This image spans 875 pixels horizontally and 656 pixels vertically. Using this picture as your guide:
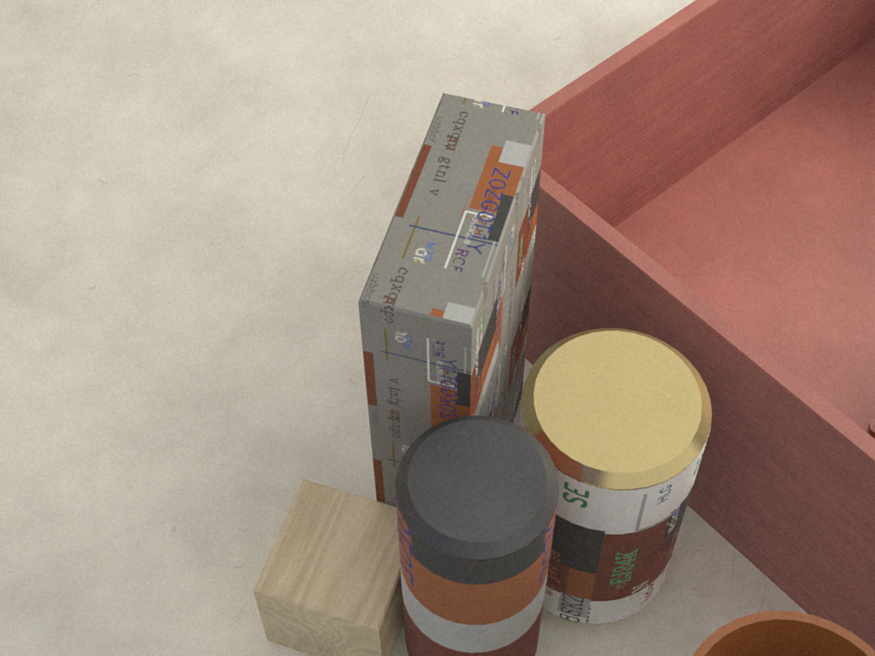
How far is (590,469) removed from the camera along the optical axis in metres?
0.45

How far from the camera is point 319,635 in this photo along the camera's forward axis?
20.40 inches

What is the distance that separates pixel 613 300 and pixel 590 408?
78 millimetres

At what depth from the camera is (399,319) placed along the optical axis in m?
0.42

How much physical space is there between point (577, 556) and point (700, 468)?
8.3cm

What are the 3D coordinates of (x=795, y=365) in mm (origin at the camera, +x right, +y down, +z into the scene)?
(163, 17, 616)

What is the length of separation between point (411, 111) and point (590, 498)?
31.5 cm

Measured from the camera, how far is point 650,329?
0.52 metres

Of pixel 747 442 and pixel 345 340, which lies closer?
pixel 747 442

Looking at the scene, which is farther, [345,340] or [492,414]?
[345,340]

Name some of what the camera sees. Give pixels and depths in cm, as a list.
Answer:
- box (453, 280): 42.2 cm
- can (615, 465): 45.0 cm

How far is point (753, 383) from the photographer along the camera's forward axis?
0.48 meters

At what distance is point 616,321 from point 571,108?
9.2 cm

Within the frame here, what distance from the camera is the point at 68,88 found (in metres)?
0.73

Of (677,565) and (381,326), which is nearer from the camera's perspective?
(381,326)

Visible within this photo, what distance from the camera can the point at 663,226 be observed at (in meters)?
0.66

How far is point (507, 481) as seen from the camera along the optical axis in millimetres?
434

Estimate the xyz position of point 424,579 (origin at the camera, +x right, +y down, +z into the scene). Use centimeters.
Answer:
(-0.4, 8.4, 44.9)
